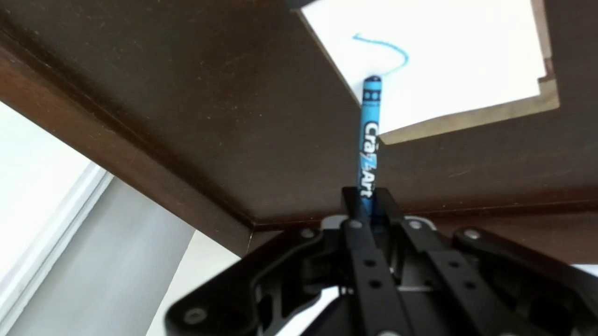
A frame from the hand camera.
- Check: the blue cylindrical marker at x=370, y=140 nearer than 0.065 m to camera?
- no
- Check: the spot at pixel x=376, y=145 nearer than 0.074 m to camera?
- no
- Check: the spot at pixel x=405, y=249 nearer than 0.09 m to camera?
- no
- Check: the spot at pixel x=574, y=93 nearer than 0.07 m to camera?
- no
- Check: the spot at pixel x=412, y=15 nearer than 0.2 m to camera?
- yes
